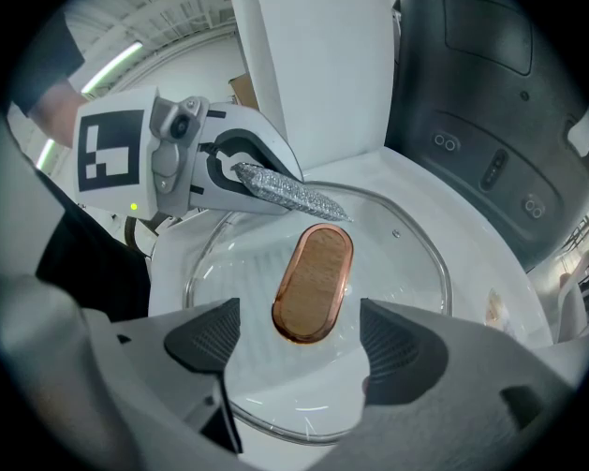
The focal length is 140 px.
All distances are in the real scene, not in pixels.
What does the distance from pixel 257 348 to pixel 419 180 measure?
339mm

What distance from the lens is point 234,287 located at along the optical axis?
0.17 m

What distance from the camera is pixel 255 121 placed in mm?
112

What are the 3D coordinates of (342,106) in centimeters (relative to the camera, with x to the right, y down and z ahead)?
(8.2, -22.4, 18.3)

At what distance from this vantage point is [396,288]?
0.15 meters

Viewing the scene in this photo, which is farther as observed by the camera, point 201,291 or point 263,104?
point 263,104

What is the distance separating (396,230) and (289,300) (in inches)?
6.96

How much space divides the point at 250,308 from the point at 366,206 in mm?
213

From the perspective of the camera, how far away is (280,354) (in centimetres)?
13.2

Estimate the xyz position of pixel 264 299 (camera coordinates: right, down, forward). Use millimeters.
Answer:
(-38, 80, 167)

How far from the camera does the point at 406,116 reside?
0.21 m

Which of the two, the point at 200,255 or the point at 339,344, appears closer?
the point at 339,344

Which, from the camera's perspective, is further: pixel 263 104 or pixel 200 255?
pixel 263 104

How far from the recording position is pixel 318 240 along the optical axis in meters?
0.09

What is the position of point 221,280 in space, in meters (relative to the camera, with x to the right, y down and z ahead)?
(-0.099, 0.061, 0.176)

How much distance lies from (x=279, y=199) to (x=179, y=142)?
0.11 metres

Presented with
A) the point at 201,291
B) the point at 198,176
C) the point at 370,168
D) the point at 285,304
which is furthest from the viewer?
the point at 370,168

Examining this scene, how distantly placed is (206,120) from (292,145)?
14.8cm

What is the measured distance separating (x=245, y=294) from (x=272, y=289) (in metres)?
0.04

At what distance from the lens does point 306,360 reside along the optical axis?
128 millimetres

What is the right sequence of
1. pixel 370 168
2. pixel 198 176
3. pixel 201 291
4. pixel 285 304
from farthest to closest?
pixel 370 168 → pixel 201 291 → pixel 198 176 → pixel 285 304

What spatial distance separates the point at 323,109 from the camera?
0.18 m

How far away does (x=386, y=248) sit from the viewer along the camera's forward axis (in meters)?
0.17
